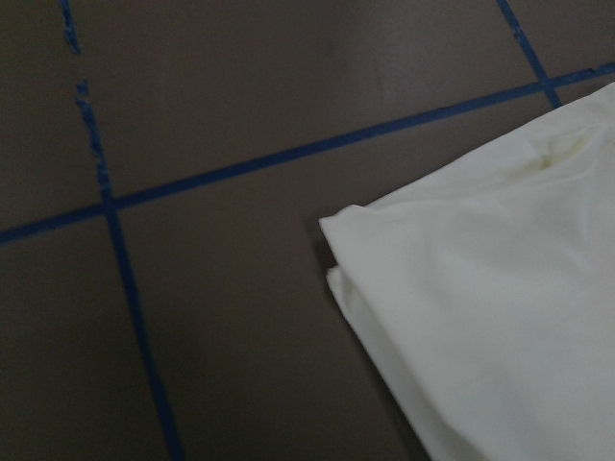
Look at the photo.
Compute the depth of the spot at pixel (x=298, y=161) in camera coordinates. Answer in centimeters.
39.8
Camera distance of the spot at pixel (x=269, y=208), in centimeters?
38.3
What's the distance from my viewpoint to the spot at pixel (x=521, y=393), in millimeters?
310
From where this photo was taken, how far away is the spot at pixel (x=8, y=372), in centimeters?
32.7
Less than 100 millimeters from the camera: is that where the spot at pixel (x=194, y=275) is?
no
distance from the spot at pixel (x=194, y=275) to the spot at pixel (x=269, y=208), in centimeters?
8.3
